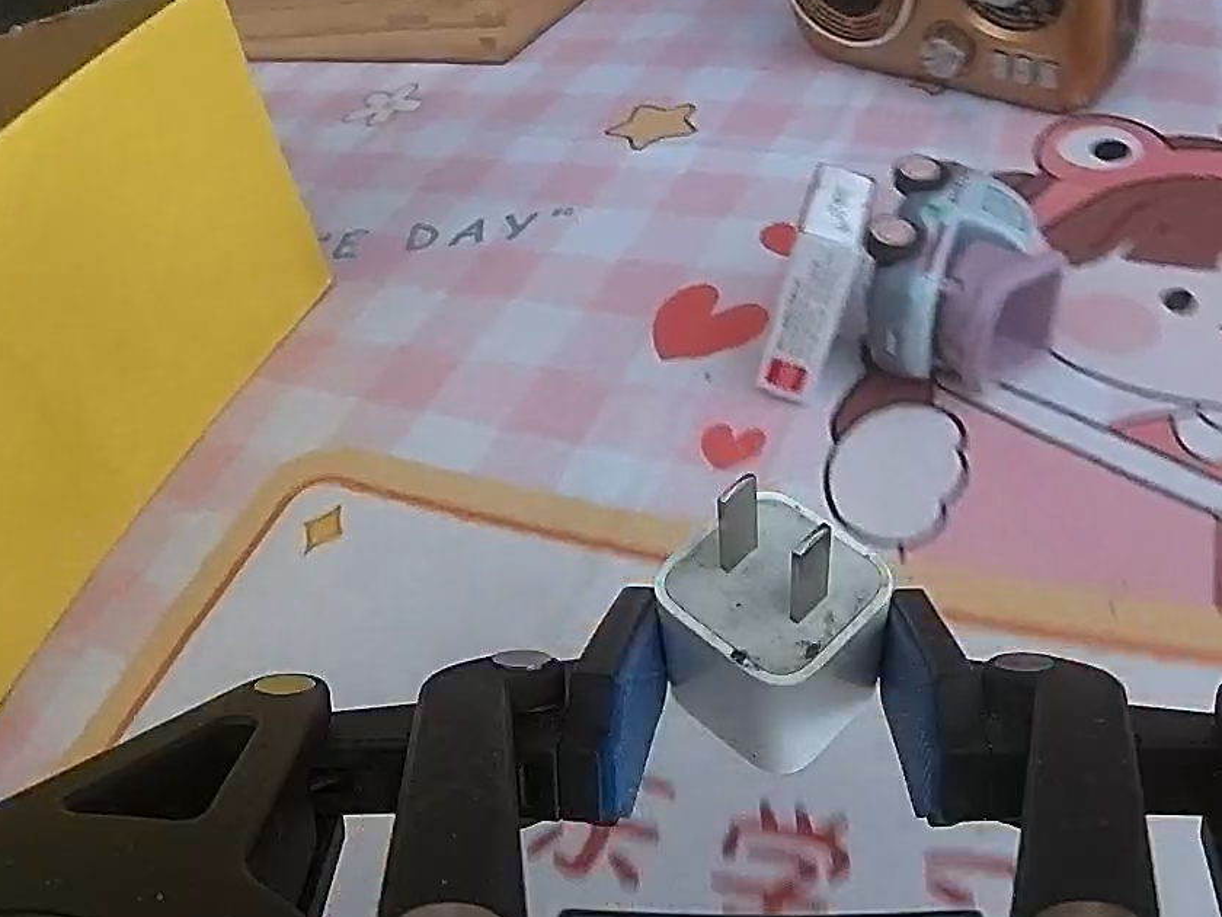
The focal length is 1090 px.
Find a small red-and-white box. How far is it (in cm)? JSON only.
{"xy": [813, 297], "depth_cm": 26.1}
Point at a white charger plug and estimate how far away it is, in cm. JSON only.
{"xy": [774, 628], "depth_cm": 12.9}
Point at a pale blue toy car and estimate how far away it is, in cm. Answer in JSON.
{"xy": [959, 277], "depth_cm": 26.4}
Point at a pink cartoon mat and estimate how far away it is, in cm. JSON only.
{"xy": [1097, 553], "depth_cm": 23.7}
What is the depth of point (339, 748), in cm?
8.3
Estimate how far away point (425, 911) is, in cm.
5.8
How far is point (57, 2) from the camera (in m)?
0.604
